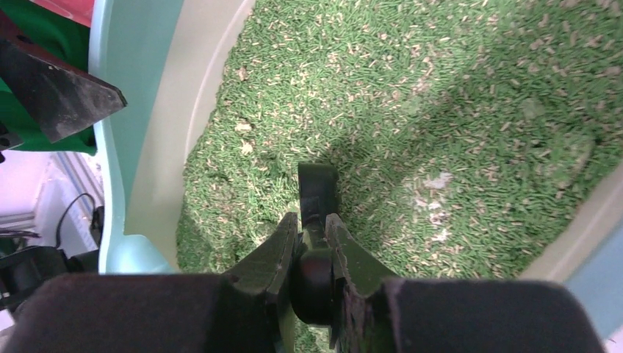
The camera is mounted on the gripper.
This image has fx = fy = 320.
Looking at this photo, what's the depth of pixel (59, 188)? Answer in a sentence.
Its depth is about 25 in.

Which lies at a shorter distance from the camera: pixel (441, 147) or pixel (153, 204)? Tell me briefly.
pixel (441, 147)

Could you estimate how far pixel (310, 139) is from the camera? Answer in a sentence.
The depth is 11 in.

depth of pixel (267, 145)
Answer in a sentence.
The camera is 12 in from pixel (267, 145).

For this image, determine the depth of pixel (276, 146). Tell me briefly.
Roughly 12 in from the viewpoint.

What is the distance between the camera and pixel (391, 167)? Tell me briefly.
Roughly 10 in from the viewpoint.

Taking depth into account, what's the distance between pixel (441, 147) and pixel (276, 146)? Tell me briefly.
~6 in

